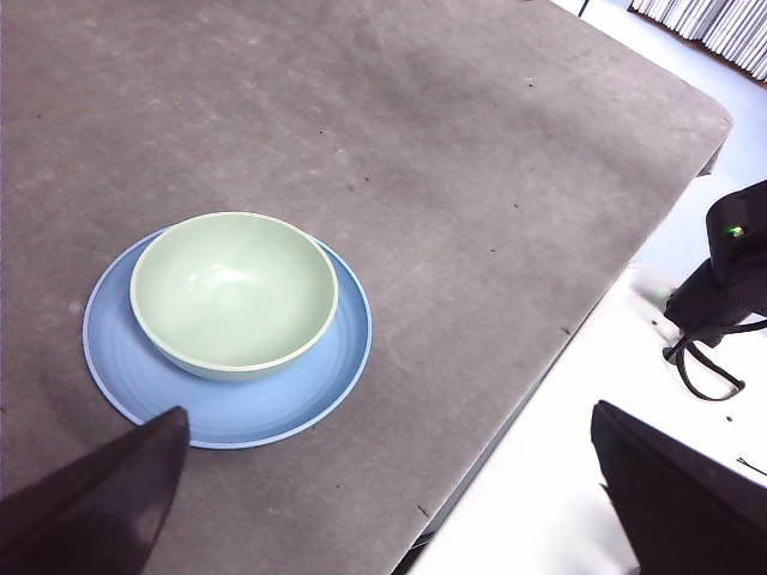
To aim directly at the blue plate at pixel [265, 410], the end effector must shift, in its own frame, down.
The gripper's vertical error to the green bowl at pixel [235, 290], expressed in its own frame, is 8 cm down.
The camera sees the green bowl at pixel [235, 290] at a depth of 44 cm.
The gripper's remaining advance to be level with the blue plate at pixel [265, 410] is 22 cm.
